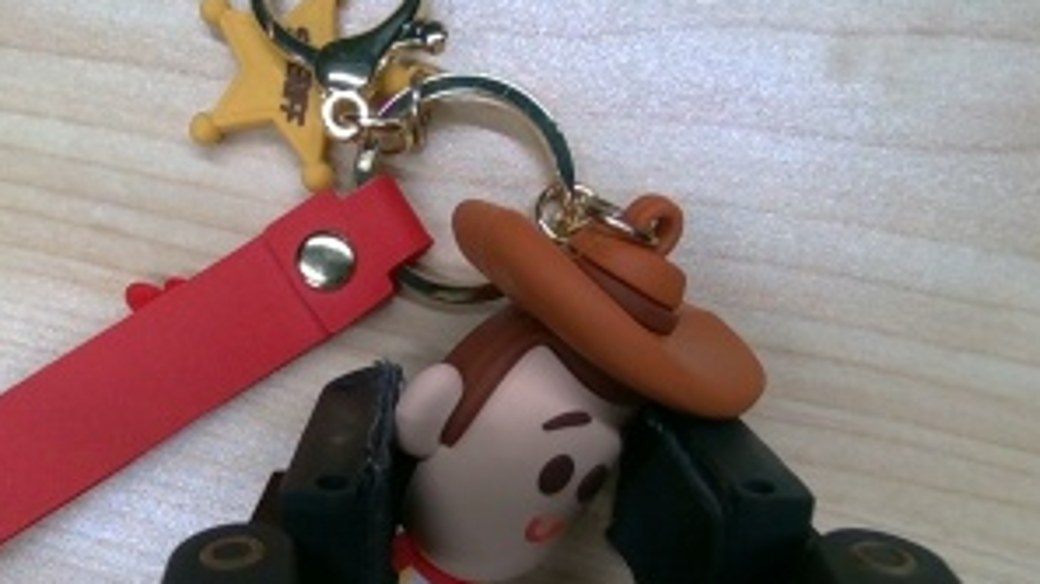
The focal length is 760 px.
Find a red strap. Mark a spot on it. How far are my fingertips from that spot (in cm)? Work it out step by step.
Where the fingertips would meet: pixel (510, 449), depth ≈ 11.2 cm
Red strap: pixel (57, 431), depth ≈ 10.0 cm
Forward = object depth - fingertip depth = 10.0 - 11.2 = -1.2 cm
Right of the fingertips ≈ -6.1 cm
Down from the fingertips ≈ -0.3 cm
Straight-line distance = sqrt(forward^2 + right^2 + down^2) = sqrt((-1.2)^2 + (-6.1)^2 + (-0.3)^2) = 6.2 cm
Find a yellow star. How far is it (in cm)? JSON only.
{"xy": [274, 96], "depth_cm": 10.2}
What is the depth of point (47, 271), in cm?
10.7
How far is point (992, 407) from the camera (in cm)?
10.9
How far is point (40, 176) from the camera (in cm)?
10.5
